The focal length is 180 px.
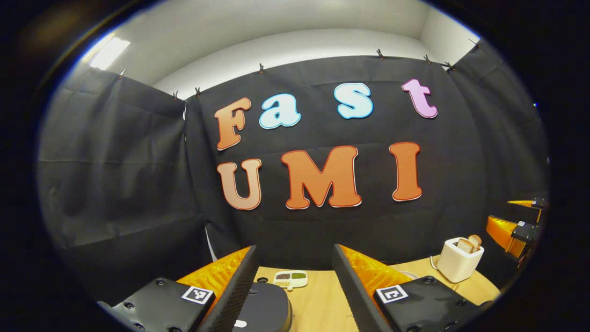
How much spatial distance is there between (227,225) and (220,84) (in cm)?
123.6

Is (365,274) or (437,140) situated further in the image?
(437,140)

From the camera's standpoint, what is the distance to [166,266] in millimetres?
597

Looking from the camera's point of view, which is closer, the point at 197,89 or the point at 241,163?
the point at 241,163

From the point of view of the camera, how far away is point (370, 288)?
0.071m

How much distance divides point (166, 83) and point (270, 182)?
207.5cm

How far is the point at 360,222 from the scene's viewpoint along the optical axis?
2.351 ft

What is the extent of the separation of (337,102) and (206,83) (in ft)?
4.128

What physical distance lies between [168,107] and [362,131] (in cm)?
137.7

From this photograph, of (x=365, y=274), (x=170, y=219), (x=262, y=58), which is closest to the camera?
(x=365, y=274)

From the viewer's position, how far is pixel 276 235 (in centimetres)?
85.8

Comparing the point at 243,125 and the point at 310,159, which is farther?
the point at 243,125

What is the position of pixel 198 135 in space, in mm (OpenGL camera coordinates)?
(-717, 271, -1131)

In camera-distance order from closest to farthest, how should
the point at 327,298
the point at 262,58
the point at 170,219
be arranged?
the point at 327,298
the point at 170,219
the point at 262,58

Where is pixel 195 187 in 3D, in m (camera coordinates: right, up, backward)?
(-0.717, -0.167, -1.083)

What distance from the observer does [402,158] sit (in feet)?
2.253

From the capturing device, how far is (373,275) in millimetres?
85

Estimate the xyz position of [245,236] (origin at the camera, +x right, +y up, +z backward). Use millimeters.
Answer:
(-304, -484, -941)

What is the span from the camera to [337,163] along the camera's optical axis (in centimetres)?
76.3

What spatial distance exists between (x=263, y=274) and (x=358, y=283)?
878mm

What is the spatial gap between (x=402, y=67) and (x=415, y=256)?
117.9cm

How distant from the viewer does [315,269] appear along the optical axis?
0.758m

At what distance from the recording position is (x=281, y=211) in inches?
33.81
